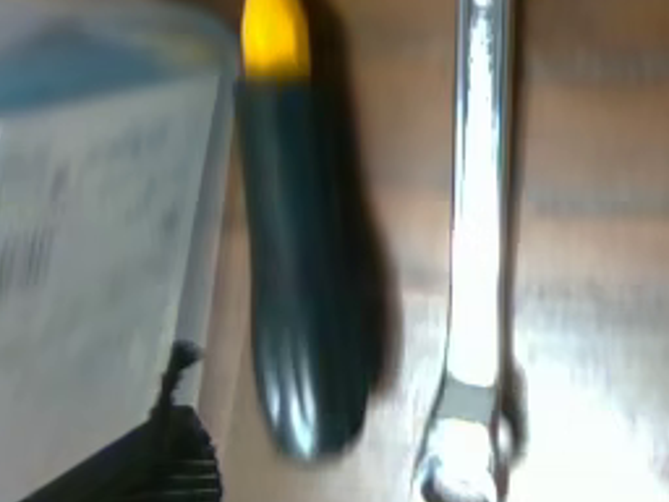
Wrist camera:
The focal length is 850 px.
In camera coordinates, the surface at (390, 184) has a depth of 7 inches.
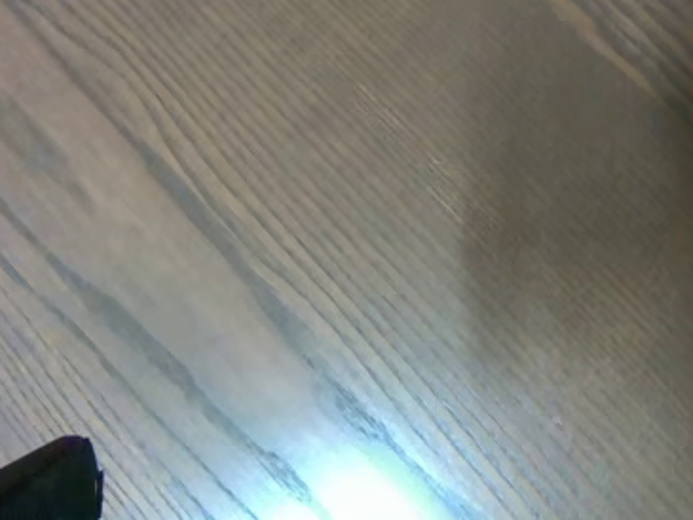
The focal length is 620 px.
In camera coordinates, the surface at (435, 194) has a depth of 11 inches.
